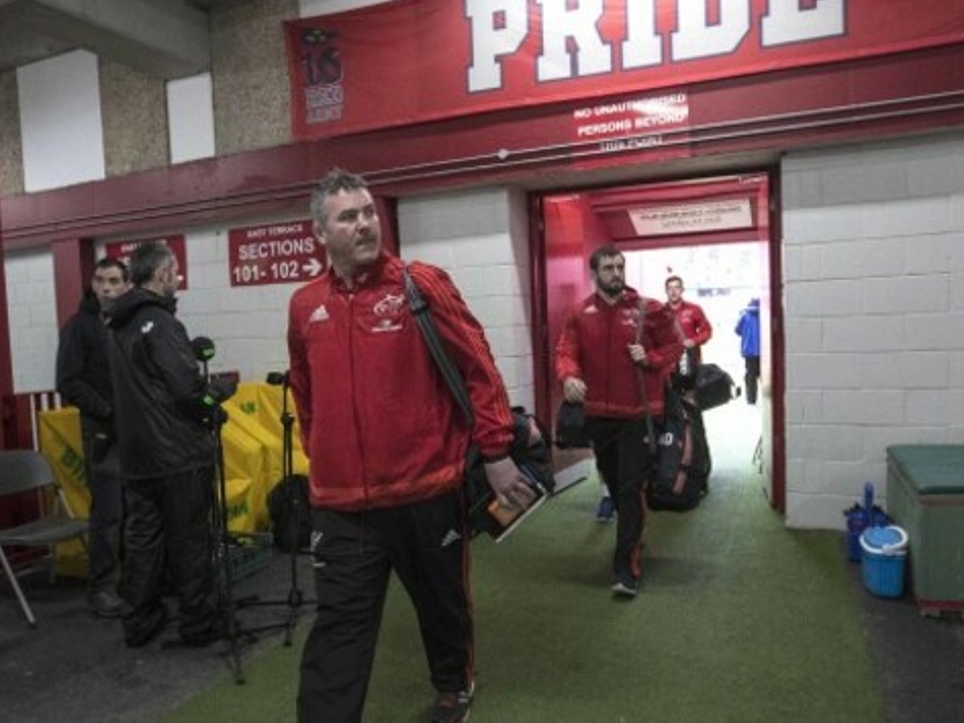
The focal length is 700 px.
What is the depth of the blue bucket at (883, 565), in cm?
318.4
